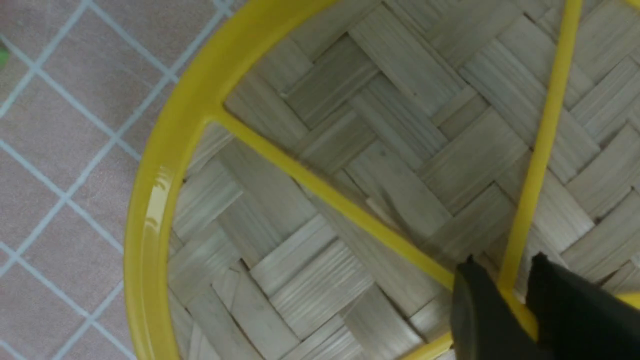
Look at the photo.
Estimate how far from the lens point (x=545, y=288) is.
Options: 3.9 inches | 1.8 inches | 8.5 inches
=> 3.9 inches
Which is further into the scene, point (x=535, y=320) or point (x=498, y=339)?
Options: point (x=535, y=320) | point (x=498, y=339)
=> point (x=535, y=320)
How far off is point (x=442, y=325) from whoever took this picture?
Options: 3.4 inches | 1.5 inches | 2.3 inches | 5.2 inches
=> 5.2 inches
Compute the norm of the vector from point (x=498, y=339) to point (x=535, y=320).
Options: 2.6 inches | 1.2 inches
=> 1.2 inches
